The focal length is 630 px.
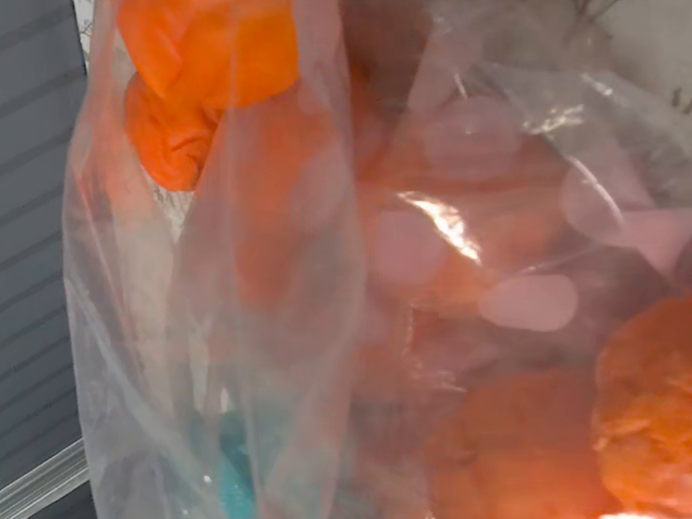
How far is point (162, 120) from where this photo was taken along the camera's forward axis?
208 mm

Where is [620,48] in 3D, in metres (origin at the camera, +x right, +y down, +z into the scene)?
(0.072, -0.055, 0.229)

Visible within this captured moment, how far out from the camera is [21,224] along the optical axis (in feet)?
2.046

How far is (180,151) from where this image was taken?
20.8 cm

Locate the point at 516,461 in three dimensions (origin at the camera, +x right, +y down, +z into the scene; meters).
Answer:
(0.048, 0.059, 0.218)

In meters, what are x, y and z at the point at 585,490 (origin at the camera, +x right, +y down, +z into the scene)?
(0.064, 0.063, 0.209)

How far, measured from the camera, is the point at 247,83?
20.7 centimetres

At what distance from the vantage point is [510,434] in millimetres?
221

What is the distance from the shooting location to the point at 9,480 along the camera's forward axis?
846 millimetres

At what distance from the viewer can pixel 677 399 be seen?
19.2 cm

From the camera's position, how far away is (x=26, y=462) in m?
0.854

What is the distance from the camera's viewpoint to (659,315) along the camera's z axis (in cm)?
21.1
